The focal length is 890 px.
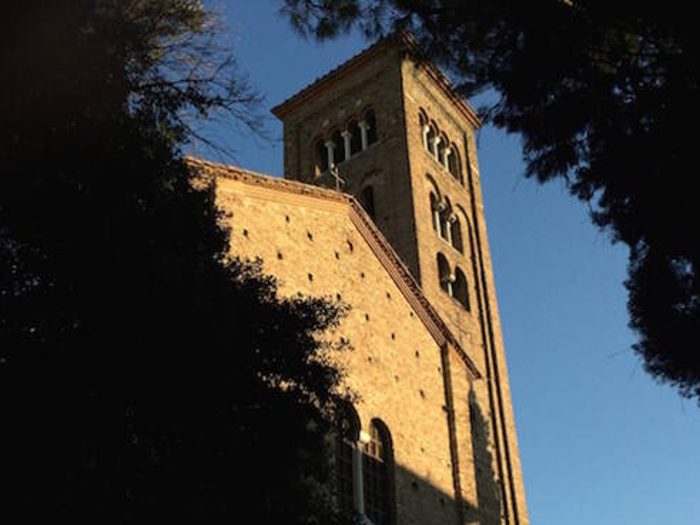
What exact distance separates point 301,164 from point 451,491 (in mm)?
14567

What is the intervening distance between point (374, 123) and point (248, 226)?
1353 cm

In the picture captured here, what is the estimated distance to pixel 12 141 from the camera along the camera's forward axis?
6219 millimetres

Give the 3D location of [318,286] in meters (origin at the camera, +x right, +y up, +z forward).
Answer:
(-0.48, -0.36, 13.74)

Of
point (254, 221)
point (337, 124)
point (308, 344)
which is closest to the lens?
point (308, 344)

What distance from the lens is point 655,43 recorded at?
6.82m

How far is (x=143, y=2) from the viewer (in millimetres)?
6218

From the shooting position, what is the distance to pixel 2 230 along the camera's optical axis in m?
6.84

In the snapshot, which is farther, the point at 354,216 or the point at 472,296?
the point at 472,296

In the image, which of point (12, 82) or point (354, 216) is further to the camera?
point (354, 216)

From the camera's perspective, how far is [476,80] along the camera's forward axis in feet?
25.2

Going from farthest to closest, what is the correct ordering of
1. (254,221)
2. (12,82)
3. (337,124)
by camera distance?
(337,124)
(254,221)
(12,82)

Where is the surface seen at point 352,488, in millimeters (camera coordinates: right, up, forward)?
(40, -3157, 12433)

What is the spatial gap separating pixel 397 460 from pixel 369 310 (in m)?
2.52

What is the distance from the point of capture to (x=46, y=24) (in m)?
5.69

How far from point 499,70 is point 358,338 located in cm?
720

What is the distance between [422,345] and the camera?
51.4ft

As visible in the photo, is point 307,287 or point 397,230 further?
point 397,230

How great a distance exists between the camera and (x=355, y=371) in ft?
44.4

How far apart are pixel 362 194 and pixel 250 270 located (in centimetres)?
1553

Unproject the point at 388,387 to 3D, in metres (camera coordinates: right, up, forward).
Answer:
(0.61, -1.98, 14.10)

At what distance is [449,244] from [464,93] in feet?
53.9

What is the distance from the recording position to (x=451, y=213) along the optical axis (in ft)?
81.9
